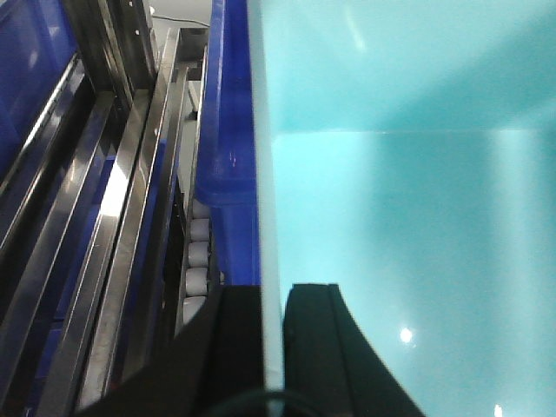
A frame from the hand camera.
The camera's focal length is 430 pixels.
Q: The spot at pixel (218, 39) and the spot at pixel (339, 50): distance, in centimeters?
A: 31.1
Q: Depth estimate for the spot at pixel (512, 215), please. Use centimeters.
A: 21.4
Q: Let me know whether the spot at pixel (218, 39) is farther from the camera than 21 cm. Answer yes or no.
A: Yes.
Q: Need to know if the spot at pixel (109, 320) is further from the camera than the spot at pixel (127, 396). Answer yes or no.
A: Yes.
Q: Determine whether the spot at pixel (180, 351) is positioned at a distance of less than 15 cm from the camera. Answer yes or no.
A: Yes.
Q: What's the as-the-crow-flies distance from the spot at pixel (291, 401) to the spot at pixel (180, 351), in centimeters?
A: 2.4
